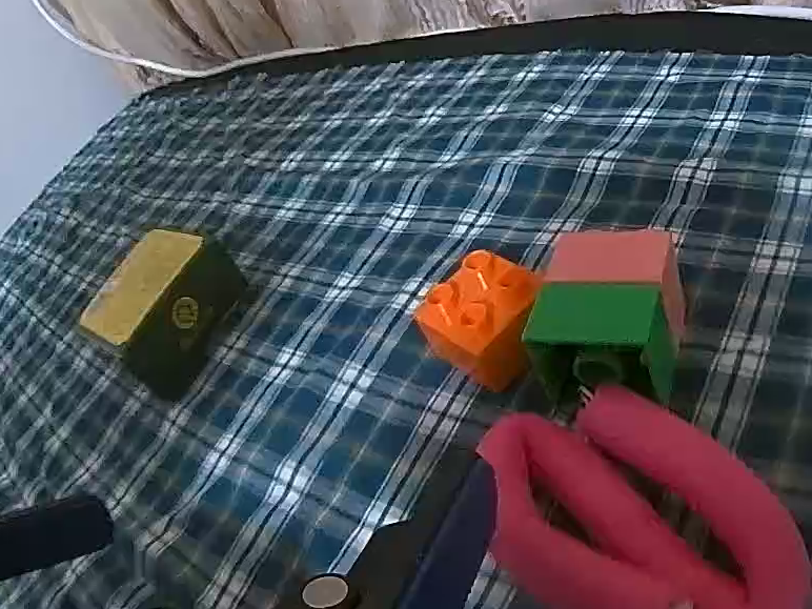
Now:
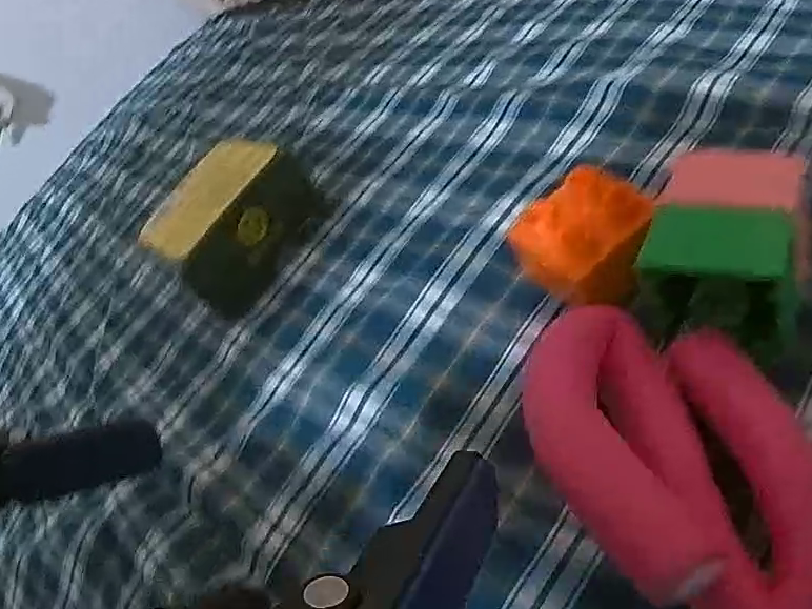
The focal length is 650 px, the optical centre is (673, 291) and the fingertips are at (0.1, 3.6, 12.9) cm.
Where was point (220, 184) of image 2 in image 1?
[153, 271]
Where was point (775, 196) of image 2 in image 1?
[647, 270]
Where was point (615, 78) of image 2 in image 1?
[511, 159]
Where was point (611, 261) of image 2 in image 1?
[504, 336]
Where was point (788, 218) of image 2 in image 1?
[658, 289]
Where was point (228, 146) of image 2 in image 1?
[159, 233]
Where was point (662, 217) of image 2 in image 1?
[545, 295]
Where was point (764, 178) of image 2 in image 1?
[636, 254]
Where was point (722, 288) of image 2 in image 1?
[601, 356]
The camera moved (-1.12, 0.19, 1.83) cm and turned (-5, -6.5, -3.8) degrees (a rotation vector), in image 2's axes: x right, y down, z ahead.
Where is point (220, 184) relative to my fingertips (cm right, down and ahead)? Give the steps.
Match in image 1: (153, 271)
Lens distortion: too large to triangulate
Depth ≈ 20.7 cm
Right of the camera ≈ -17.8 cm
Down from the camera ≈ -4.2 cm
From the fingertips = (right, down, depth) − fingertips = (-17.8, -4.2, 20.7) − (0.1, 3.6, 12.9) = (-17.9, -7.8, 7.8) cm
Between the fingers? no
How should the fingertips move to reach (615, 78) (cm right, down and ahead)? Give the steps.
Match in image 1: (511, 159)
Lens distortion: too large to triangulate
Depth ≈ 24.3 cm
Right of the camera ≈ -2.3 cm
Down from the camera ≈ -8.3 cm
From the fingertips = (right, down, depth) − fingertips = (-2.3, -8.3, 24.3) − (0.1, 3.6, 12.9) = (-2.4, -11.9, 11.4) cm
Between the fingers? no
